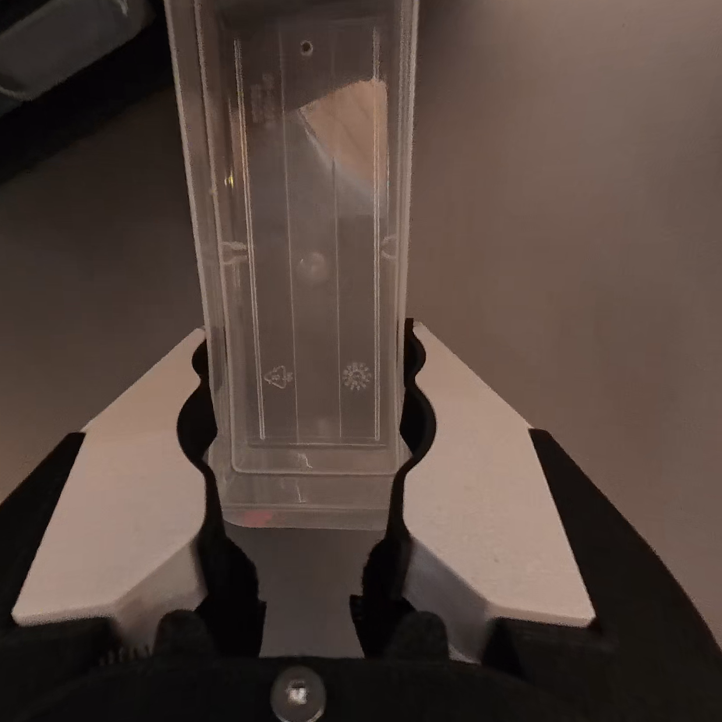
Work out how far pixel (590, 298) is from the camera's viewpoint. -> 0.213 metres.
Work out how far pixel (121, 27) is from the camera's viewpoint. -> 0.139 metres.
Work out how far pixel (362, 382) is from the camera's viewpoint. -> 0.157 metres.
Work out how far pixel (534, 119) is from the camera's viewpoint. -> 0.196 metres.
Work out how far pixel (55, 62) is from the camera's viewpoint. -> 0.140 metres.
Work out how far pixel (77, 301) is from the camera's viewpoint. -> 0.205 metres.
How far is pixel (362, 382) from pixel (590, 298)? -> 0.117 metres.
